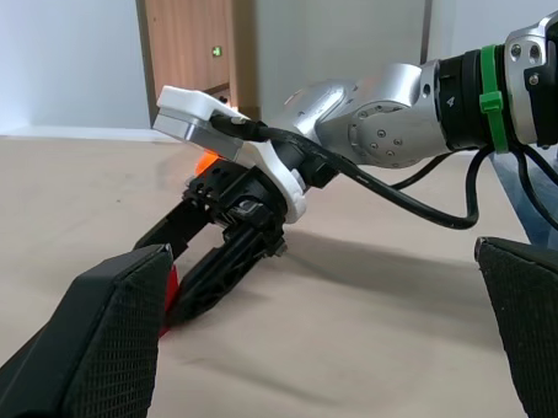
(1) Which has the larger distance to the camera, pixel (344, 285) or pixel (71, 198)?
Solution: pixel (71, 198)
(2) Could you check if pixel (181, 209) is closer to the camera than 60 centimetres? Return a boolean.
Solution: true
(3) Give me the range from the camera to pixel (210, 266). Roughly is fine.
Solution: roughly 29 centimetres
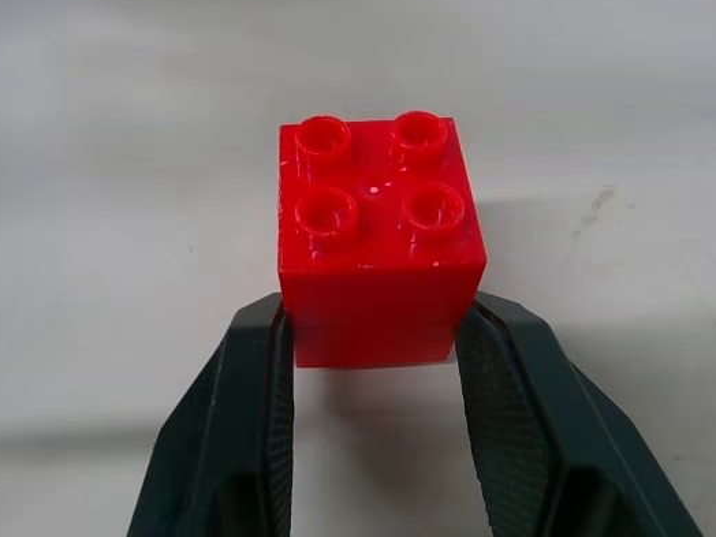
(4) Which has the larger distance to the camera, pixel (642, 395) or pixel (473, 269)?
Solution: pixel (642, 395)
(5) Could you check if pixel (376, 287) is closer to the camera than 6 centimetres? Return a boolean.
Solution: false
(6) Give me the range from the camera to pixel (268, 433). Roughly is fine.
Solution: roughly 6 centimetres
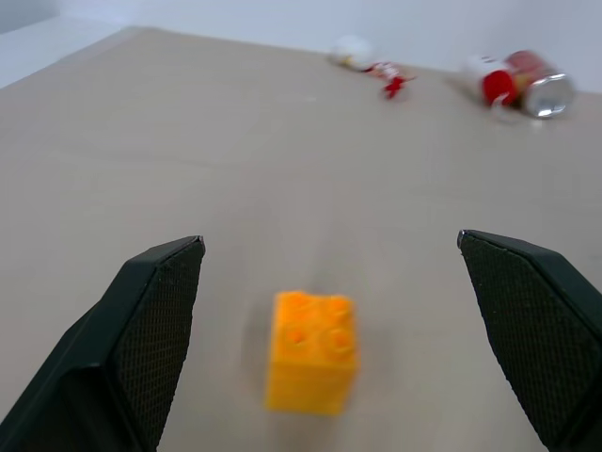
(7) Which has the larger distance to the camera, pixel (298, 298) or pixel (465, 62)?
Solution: pixel (465, 62)
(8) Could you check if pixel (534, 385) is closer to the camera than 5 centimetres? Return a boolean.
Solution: false
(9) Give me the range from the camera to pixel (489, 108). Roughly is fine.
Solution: roughly 55 centimetres
